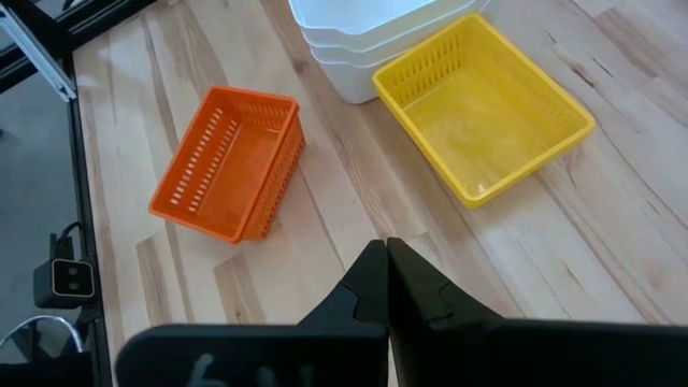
The camera is separated from the spot at pixel 370,291 by 71 mm.
Comparing how far the spot at pixel 362,40 and the spot at pixel 276,117 are from the camera, the farther is the spot at pixel 276,117.
From the lens, the spot at pixel 278,77 is about 456 mm away.
From the spot at pixel 128,127 to the spot at pixel 276,117 it is 257 mm.
The spot at pixel 370,291 lies at a distance from the spot at pixel 278,77 of about 432 mm.
Comparing the spot at pixel 419,278 and the spot at pixel 311,122, the smaller distance from the camera belongs to the spot at pixel 419,278.
